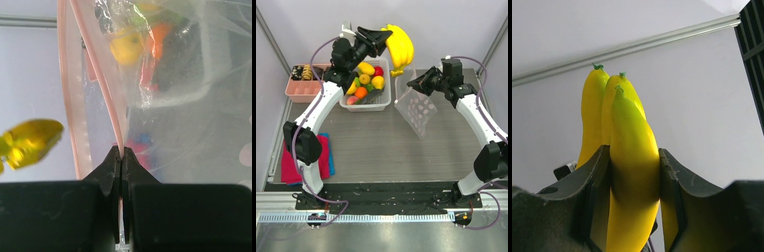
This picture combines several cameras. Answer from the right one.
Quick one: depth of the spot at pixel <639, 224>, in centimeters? 11
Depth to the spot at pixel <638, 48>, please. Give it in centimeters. 72
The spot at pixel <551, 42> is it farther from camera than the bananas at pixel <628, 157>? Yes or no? Yes.
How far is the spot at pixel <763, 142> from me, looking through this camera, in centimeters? 76
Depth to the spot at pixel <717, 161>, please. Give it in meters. 0.76
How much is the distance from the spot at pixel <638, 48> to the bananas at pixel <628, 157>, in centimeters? 67
